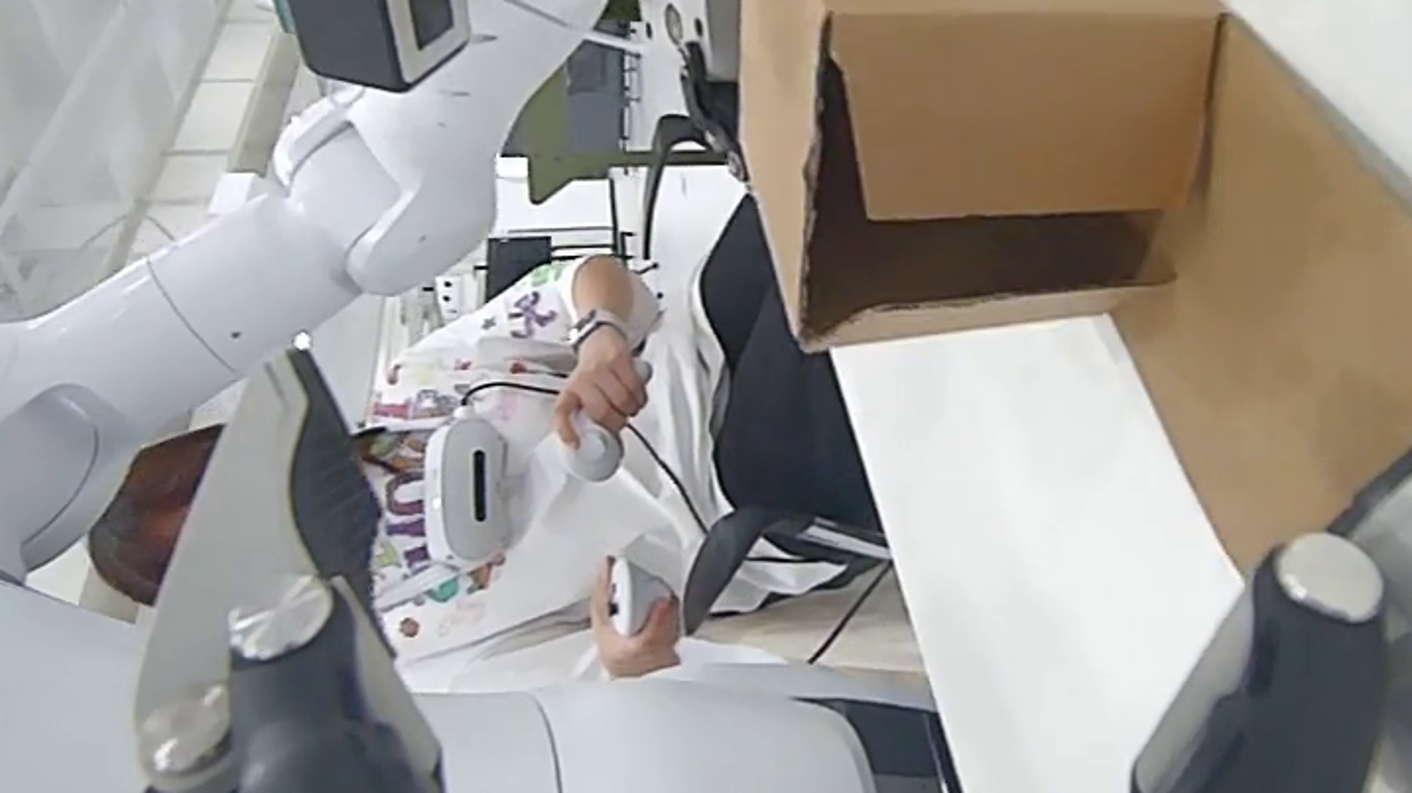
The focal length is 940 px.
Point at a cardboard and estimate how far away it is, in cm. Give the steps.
Pixel: (993, 99)
Edge pixels: (924, 333), (1219, 8)
Apparent span = sqrt((1219 - 924)^2 + (333 - 8)^2) = 439 px
Real span: about 8.6 cm
Depth = focal length * real span / apparent span = 940 * 8.6 / 439 = 18.4 cm
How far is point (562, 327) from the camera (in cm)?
103.1
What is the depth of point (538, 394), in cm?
102.3
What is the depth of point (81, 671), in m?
0.399
